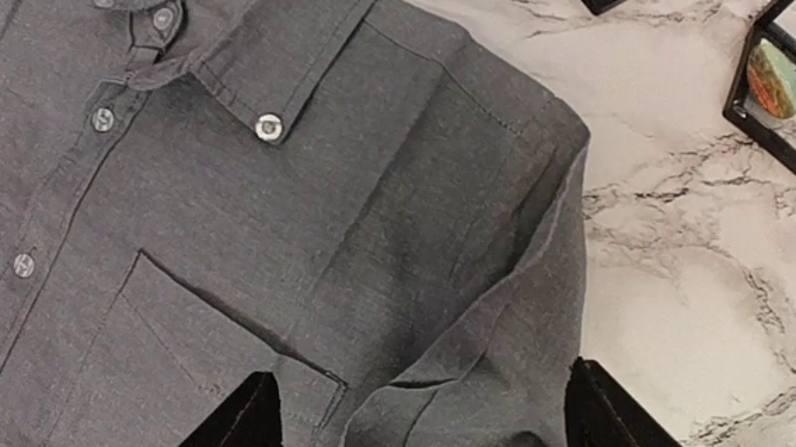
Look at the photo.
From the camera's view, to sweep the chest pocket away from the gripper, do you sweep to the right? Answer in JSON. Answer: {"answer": "no"}
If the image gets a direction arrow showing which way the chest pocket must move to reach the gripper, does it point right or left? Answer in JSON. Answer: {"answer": "right"}
